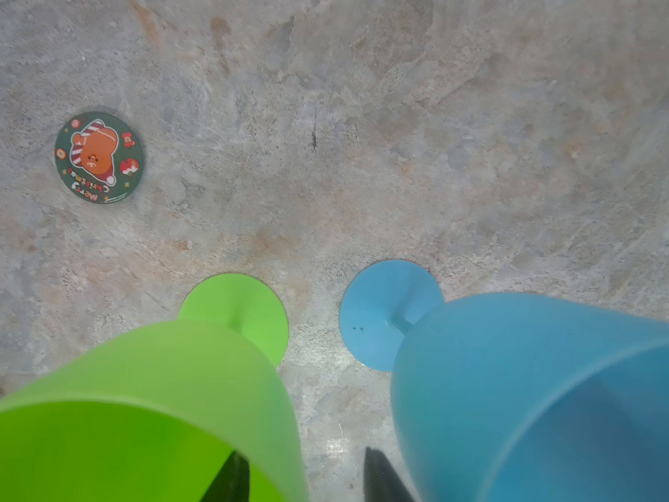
[request] How far is the round badge from the end of the gripper fingers?
1. 20 centimetres
2. 10 centimetres
[reply] 1.
